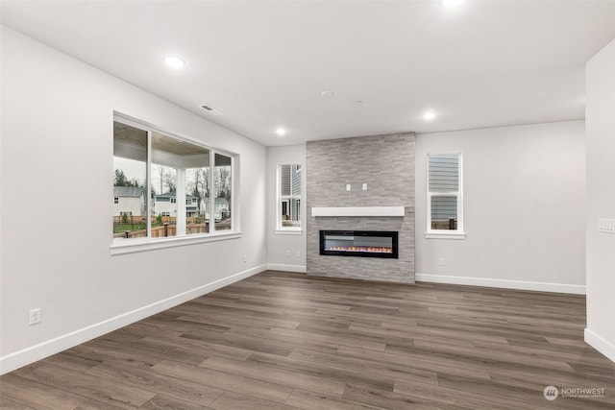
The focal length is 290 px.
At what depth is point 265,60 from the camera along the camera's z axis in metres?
2.76

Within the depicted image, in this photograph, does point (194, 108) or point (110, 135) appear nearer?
point (110, 135)

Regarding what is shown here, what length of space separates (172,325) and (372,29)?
3.47 meters

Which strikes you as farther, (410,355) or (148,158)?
(148,158)

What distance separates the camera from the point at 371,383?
6.98 ft

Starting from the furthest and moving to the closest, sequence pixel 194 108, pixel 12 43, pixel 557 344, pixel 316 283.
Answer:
pixel 316 283 > pixel 194 108 > pixel 557 344 > pixel 12 43

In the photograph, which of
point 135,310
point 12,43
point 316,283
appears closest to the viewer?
point 12,43

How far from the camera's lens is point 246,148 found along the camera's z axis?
18.4ft

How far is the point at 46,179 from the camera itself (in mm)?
2514

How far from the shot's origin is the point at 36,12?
6.89 ft

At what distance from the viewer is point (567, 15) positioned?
213 centimetres

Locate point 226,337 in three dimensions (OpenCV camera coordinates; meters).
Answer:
(-0.80, 1.31, 2.92)

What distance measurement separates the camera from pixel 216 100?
147 inches

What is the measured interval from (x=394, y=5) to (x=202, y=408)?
2.93 metres

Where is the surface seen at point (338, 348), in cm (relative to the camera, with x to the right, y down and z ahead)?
(28, 130, 268)

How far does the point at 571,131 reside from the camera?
456 cm

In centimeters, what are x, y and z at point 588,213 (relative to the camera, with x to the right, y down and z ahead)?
(265, 8, 277)

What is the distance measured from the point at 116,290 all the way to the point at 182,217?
4.70ft

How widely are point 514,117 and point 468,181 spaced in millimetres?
1169

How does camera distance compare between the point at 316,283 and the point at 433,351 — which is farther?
the point at 316,283

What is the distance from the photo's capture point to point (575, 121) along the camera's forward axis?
4559 millimetres

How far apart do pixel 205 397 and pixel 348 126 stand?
4128 mm

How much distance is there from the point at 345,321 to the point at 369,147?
3295mm
